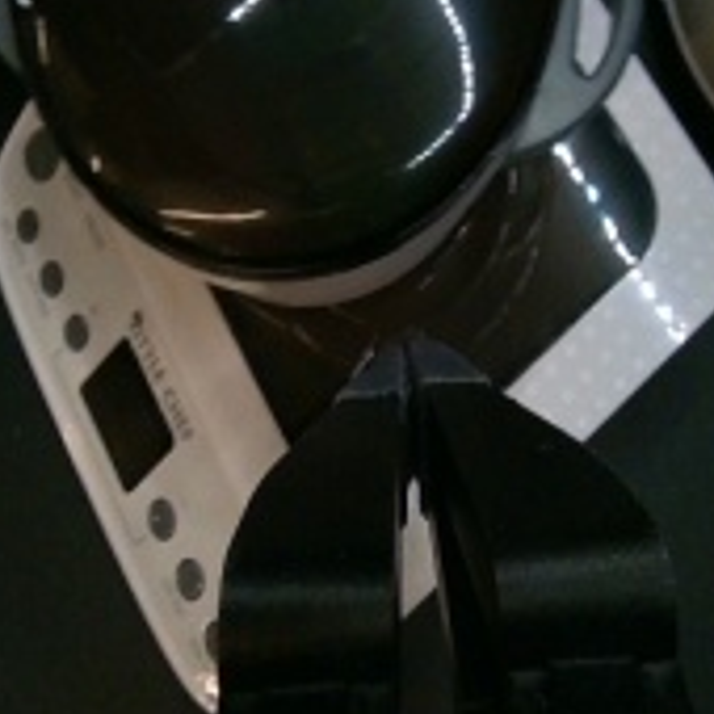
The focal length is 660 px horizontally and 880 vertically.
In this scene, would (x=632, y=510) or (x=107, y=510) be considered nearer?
(x=632, y=510)

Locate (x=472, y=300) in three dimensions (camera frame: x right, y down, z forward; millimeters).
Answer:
(31, -11, 175)

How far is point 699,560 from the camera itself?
19.2 cm

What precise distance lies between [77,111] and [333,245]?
0.044 meters

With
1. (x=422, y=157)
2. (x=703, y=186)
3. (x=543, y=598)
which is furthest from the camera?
(x=703, y=186)

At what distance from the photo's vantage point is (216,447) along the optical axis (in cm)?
17.2

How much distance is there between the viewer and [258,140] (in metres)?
0.101

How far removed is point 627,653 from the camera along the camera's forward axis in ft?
0.239

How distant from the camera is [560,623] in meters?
0.073

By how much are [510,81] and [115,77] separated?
6.2cm

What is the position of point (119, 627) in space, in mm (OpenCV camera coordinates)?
(-70, 59, 199)

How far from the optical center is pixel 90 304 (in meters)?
0.181

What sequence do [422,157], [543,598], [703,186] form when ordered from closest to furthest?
1. [543,598]
2. [422,157]
3. [703,186]

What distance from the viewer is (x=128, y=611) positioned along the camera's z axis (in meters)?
0.199

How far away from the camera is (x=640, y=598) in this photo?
7.2 centimetres

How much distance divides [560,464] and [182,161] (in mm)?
65

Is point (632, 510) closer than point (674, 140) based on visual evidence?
Yes

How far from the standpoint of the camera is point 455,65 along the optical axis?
101 millimetres

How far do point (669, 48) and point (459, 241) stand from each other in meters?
0.094

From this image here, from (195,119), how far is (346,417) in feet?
0.138

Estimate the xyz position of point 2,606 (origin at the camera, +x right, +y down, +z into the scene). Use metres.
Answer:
(-0.106, 0.056, 0.202)

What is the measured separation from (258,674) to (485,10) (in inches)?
3.09

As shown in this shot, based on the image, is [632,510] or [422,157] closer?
[632,510]
